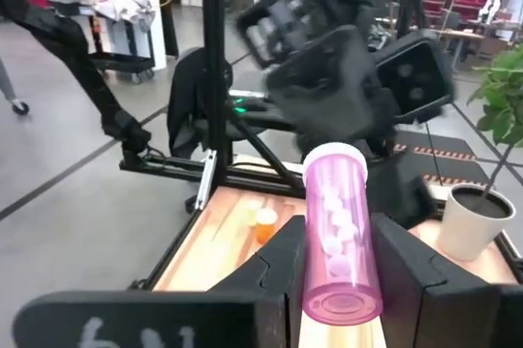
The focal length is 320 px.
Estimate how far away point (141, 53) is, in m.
3.970
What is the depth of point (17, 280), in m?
1.448
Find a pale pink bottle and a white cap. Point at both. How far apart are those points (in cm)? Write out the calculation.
Pale pink bottle: at (342, 299), depth ≈ 8.4 cm
White cap: at (329, 149), depth ≈ 12.0 cm
Offset in the image plane ≈ 4.3 cm
Depth offset = 12.0 − 8.4 = 3.6 cm
Straight-line distance = √(offset in the image plane² + depth offset²) = √(4.3² + 3.6²) = 5.6 cm
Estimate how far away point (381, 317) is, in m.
0.087
